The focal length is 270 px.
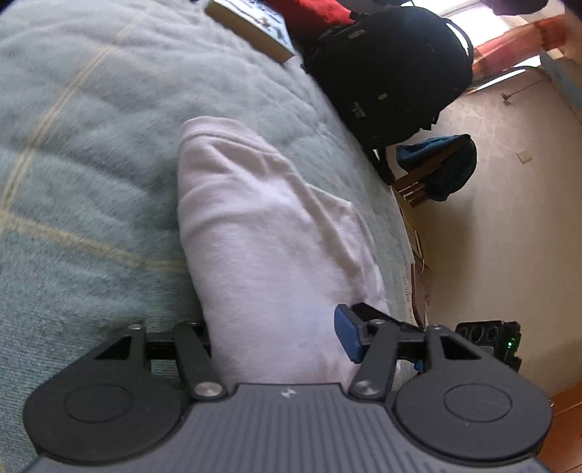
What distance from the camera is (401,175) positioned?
1298 millimetres

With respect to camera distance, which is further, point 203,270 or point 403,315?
point 403,315

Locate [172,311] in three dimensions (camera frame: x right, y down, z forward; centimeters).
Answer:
(-5.9, 3.4, 12.7)

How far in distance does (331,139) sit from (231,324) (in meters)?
0.393

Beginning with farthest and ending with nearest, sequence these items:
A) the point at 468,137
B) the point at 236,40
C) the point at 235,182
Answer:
the point at 468,137 → the point at 236,40 → the point at 235,182

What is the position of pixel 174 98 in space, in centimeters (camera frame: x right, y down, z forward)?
(-8.8, -11.5, 17.6)

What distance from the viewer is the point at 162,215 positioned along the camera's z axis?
0.461 feet

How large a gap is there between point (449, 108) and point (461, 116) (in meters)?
0.112

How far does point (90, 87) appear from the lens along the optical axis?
0.384ft

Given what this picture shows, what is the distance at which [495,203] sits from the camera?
4.106 feet

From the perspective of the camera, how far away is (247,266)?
0.133 meters

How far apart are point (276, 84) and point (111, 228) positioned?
0.327 metres

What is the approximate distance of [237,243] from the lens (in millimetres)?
131

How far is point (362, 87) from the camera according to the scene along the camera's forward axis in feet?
1.798

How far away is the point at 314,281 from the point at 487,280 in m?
1.535

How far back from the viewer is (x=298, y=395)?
6.1 cm

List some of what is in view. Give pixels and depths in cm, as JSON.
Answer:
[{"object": "book", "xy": [251, 28], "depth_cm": 33.7}, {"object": "black backpack", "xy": [393, 66], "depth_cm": 50.6}, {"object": "green bed blanket", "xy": [90, 182], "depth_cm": 11.0}, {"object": "folded white garment", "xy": [262, 225], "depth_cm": 15.1}]

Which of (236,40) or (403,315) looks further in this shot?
(403,315)
